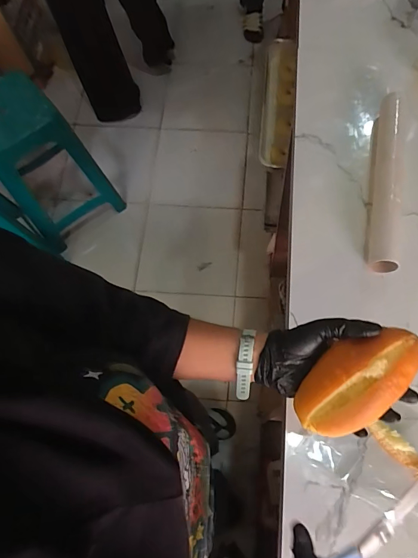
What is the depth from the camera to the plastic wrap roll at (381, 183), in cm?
56.8
